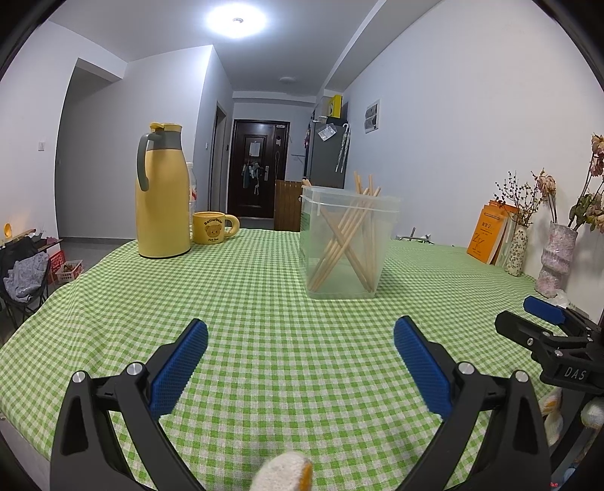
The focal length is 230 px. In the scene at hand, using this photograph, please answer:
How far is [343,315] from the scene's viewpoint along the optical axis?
34.0cm

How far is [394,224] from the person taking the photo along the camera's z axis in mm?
352

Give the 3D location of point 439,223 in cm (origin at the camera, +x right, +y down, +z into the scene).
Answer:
(85.8, -19.2, 123.2)

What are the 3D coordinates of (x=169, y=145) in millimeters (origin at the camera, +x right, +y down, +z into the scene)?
(-291, -245, 419)

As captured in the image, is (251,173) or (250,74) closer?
(250,74)

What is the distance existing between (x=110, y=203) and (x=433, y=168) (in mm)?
3617

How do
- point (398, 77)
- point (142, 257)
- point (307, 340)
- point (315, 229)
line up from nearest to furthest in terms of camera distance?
point (307, 340) < point (315, 229) < point (142, 257) < point (398, 77)

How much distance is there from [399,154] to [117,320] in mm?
2017

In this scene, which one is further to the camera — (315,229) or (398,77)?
(398,77)

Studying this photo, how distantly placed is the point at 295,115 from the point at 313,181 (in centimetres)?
223.4

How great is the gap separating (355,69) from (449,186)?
7.789 feet

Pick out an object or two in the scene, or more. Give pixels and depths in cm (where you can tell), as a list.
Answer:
- green checked tablecloth [264, 321]: 30.4 cm
- yellow thermos jug [163, 192]: 42.9 cm
- clear plastic container [345, 245]
- yellow bear mug [213, 228]: 59.4 cm
- cluttered chair [22, 264]

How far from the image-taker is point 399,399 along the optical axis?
0.186 meters

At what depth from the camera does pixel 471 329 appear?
300 mm

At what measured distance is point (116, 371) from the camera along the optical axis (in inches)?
6.46

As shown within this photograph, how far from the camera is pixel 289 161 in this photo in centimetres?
457.2

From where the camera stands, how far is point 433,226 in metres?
1.291

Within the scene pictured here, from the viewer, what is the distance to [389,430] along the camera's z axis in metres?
0.151
